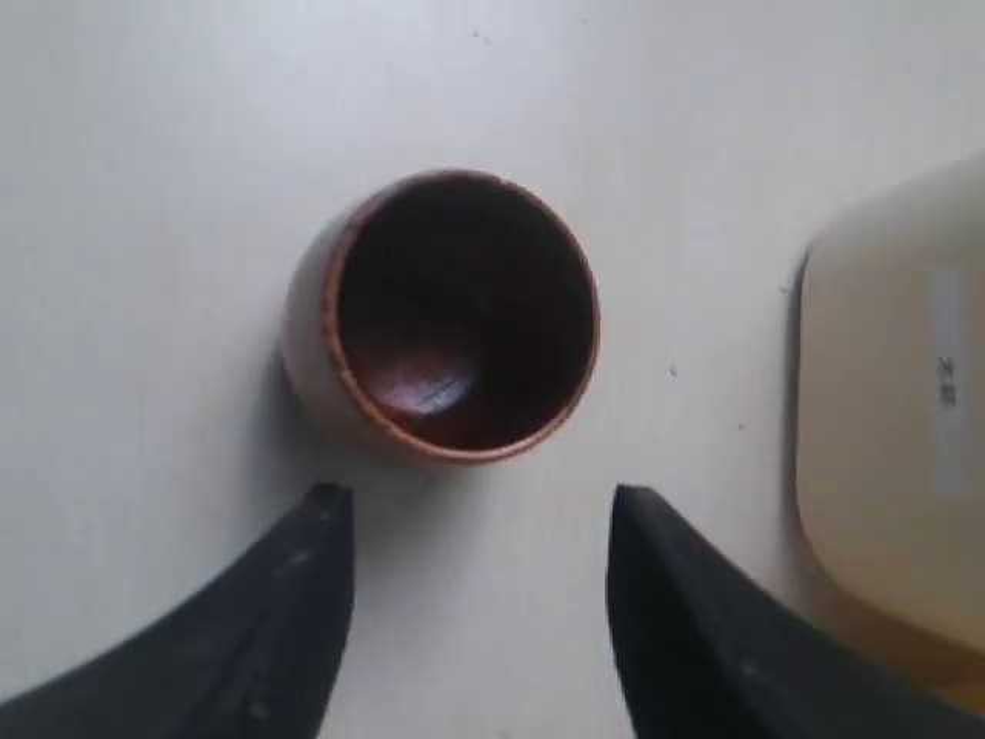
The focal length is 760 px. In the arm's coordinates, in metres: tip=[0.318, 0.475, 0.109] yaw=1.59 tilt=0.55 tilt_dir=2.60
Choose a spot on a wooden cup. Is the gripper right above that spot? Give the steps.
Wooden cup: at (442, 327)
Going straight down, the gripper lands at: (360, 477)
Offset right in the picture: about 0.022 m
Offset up in the picture: about 0.047 m
Picture right, in the arm's axes = (cos(yaw), sin(yaw)) = (cos(1.59), sin(1.59)) = (-0.019, 1.000)
Picture up, in the arm's axes = (-sin(yaw), cos(yaw)) = (-1.000, -0.019)
Move = offset right * picture right + offset up * picture up = 0.022 * (-0.019, 1.000) + 0.047 * (-1.000, -0.019) = (-0.047, 0.021) m
Target = tip + move = (0.318, 0.475) + (-0.047, 0.021) = (0.271, 0.496) m
Distance to move = sqrt((-0.047)^2 + 0.021^2) = 0.051 m
Lined up (within 0.02 m)? 0.051 >= 0.02, so no
